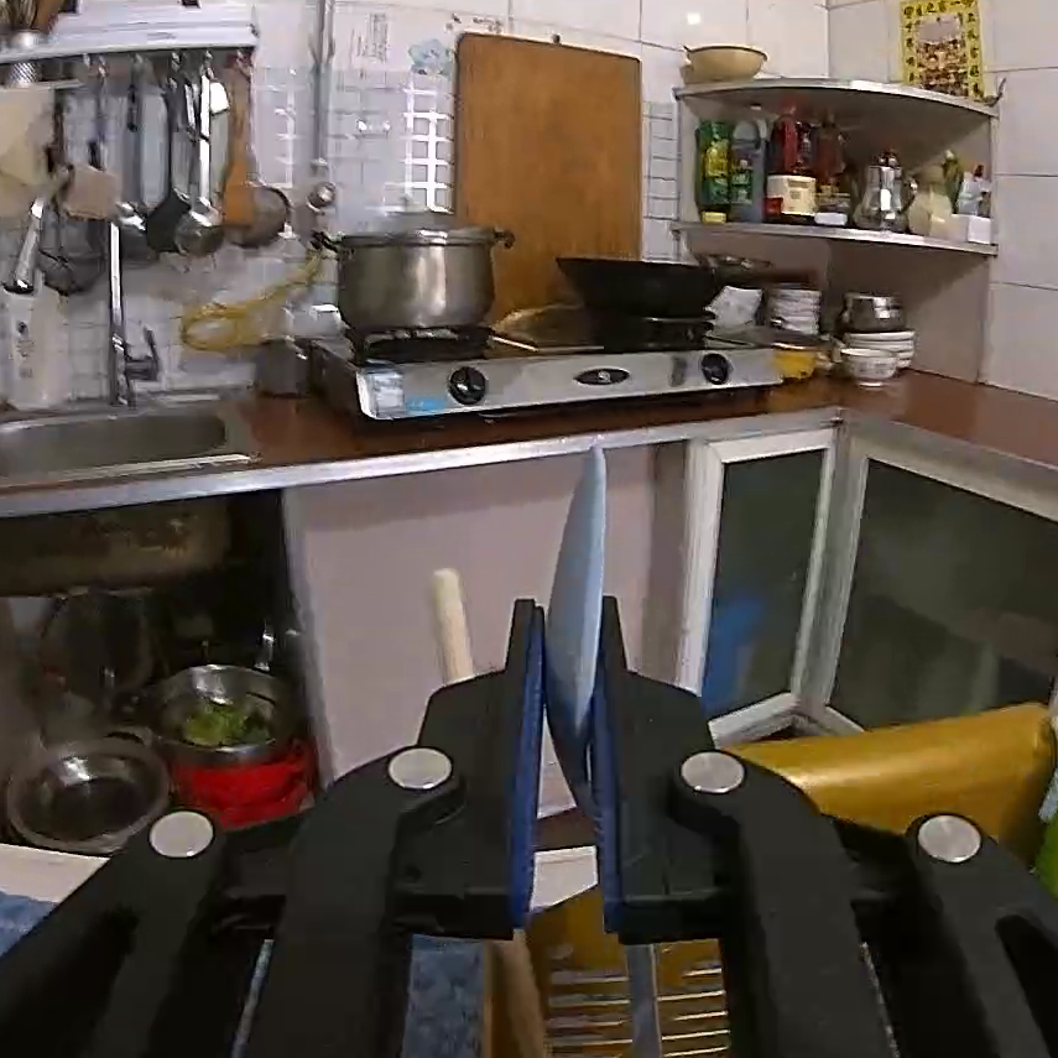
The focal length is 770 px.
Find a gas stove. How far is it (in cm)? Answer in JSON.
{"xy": [551, 379], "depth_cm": 107.7}
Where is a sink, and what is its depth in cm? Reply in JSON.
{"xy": [68, 447], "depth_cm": 91.9}
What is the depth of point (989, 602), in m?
1.040
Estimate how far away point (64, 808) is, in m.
0.894
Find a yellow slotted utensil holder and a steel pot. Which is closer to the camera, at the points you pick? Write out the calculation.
Yellow slotted utensil holder: pixel (897, 756), depth ≈ 13.7 cm
Steel pot: pixel (418, 280), depth ≈ 107.2 cm
Compare the depths: 13.7 < 107.2
Closer: yellow slotted utensil holder
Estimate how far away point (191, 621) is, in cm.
126.6
